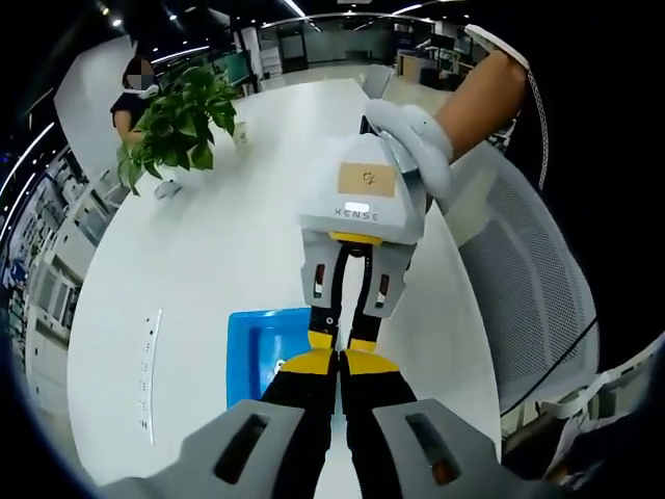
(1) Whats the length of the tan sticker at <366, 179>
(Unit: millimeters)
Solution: 25 millimeters
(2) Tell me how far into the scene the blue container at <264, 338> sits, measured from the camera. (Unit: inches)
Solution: 11.4 inches
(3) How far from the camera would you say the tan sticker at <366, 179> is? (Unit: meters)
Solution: 0.093 meters
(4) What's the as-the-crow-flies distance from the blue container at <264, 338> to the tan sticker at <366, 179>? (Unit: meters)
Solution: 0.279 meters
